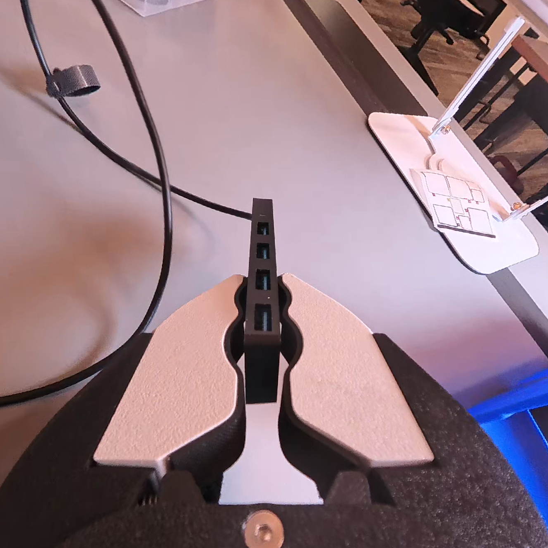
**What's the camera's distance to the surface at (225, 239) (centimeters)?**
It's 23.4 centimeters away.

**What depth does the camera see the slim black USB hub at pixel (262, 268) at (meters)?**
0.121 meters from the camera.

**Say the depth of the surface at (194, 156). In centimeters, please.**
Looks like 26.3 centimeters.

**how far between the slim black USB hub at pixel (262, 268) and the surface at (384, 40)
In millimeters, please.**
Roughly 606 millimeters.

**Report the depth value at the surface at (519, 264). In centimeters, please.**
38.3 centimeters, roughly.

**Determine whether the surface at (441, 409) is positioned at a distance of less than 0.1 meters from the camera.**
yes

